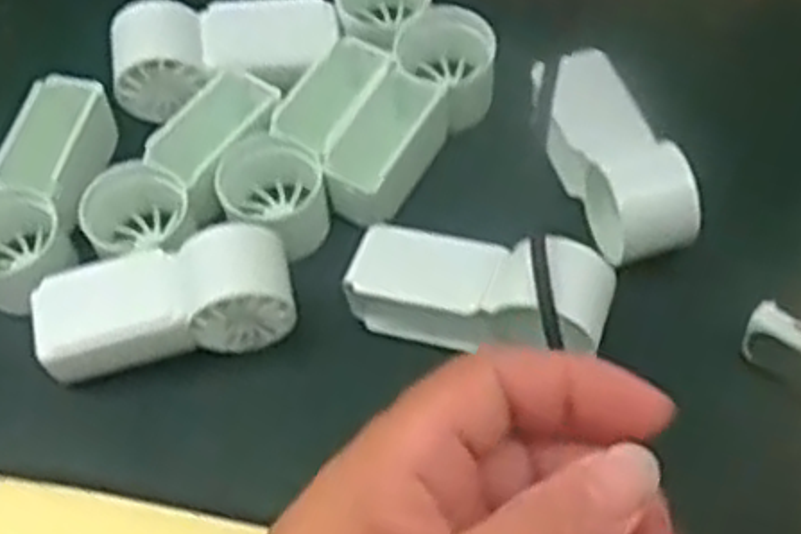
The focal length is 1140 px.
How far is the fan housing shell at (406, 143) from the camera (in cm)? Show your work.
Endpoints: (476, 13), (354, 224)
Actual span: about 9.7 cm
Span in the image = sqrt((476 - 354)^2 + (224 - 13)^2) = 244 px
Depth = focal length * actual span / span in the image = 1140 * 9.7 / 244 = 45.3 cm
